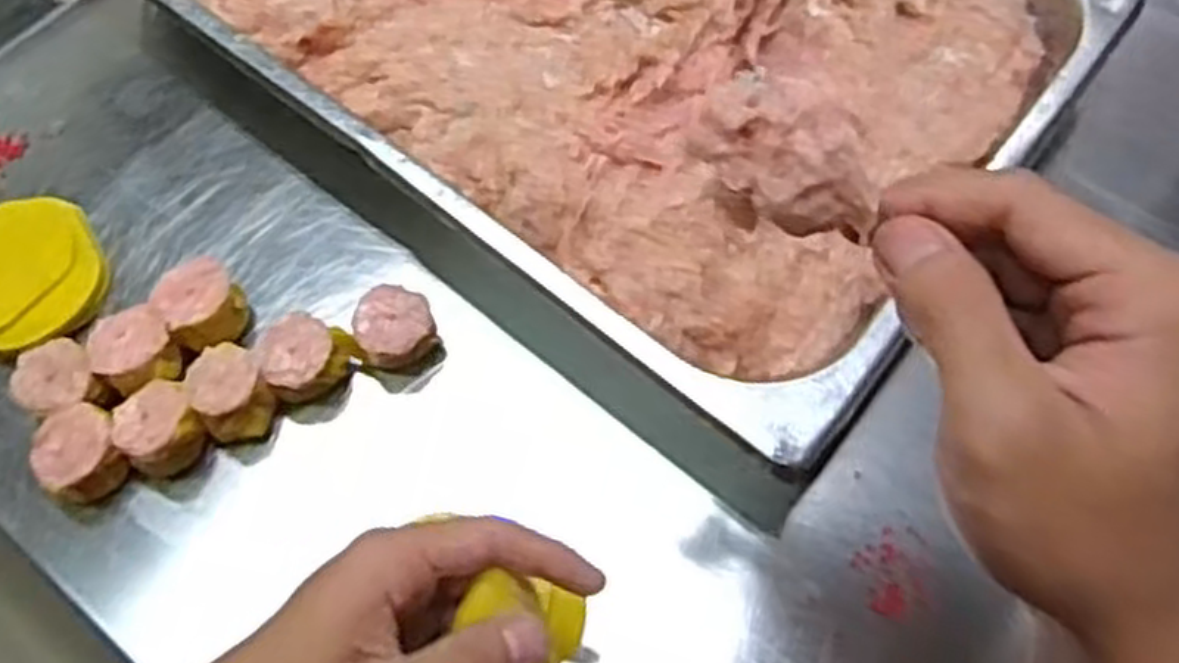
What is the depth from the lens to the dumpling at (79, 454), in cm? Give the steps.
Edges: (58, 409), (94, 503)
Physical size across the line of sight ≈ 4.6 cm
Apparent size = sqrt((94 - 58)^2 + (503 - 409)^2) = 101 px
Focal length ≈ 1100 px
Depth = focal length * physical size / apparent size = 1100 * 4.6 / 101 = 50.1 cm
